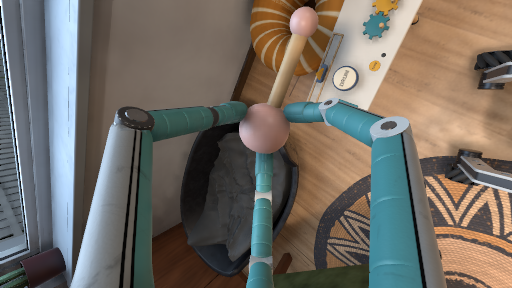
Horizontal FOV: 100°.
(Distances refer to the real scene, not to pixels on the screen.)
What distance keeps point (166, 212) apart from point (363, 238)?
1.172 m

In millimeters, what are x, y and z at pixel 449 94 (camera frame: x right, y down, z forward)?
(697, -178, 783)

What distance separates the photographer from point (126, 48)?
0.693 metres

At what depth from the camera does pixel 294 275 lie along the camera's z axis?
3.102 ft

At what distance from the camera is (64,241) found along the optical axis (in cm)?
96.8

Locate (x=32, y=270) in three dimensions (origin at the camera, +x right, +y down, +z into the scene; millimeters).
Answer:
(-967, 547, 940)

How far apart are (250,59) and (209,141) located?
499 mm

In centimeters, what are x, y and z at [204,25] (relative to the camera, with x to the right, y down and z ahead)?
(-20.4, -46.9, 86.0)

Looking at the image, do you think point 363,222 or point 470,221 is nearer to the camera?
point 470,221

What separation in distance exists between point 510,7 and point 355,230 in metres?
0.969

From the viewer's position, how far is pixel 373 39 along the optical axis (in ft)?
2.192

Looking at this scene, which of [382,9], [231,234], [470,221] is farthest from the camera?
[231,234]

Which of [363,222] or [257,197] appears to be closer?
[257,197]

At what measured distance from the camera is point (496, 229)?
0.771 metres

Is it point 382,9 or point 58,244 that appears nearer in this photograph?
point 382,9

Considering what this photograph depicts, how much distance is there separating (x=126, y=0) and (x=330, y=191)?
1.094 meters

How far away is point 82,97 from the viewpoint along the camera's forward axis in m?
0.626

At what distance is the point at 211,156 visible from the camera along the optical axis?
1312 millimetres

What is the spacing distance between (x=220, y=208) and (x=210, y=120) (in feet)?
4.038

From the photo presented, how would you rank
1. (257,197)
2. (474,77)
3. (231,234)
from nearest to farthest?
(257,197) → (474,77) → (231,234)

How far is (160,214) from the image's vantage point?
1391mm

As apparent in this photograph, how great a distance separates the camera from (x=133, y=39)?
0.694 metres

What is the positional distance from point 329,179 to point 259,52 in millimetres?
687
